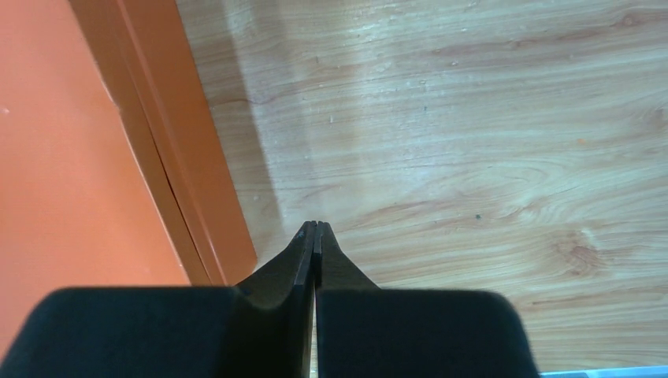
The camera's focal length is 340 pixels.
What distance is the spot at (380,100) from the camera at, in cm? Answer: I'd estimate 20.0 cm.
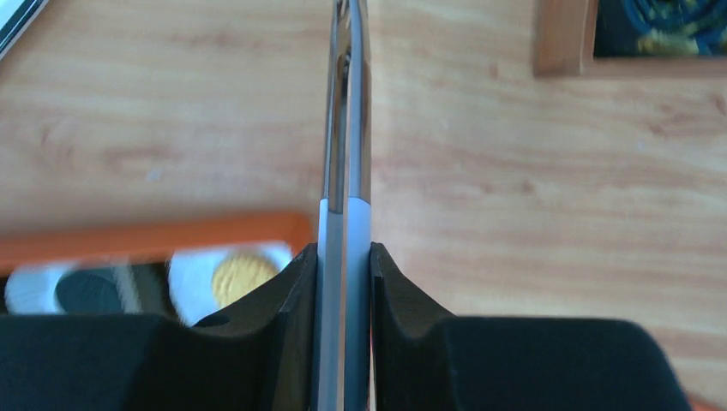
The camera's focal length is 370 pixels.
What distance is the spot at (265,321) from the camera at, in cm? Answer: I'd estimate 7.2 cm.
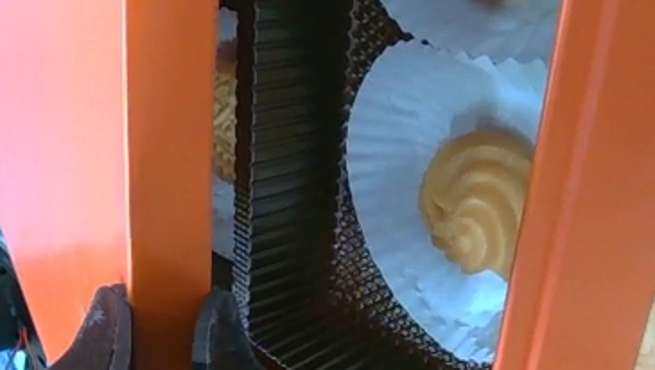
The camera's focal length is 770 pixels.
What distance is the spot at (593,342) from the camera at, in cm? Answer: I'd estimate 18.7 cm.
